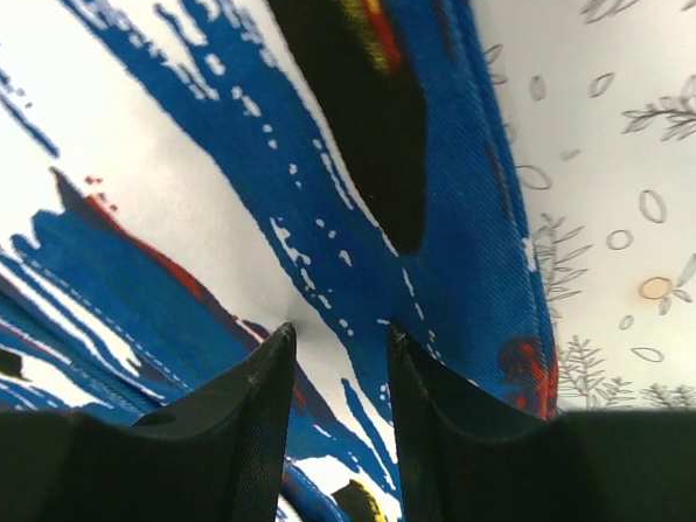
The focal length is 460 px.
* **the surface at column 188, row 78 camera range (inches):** 4.1
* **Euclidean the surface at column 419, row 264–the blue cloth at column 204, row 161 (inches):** 2.5
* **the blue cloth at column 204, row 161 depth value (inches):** 4.6
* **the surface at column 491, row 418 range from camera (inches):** 2.9
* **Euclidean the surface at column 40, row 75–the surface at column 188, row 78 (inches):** 1.4
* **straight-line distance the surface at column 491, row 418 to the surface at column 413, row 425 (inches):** 0.8
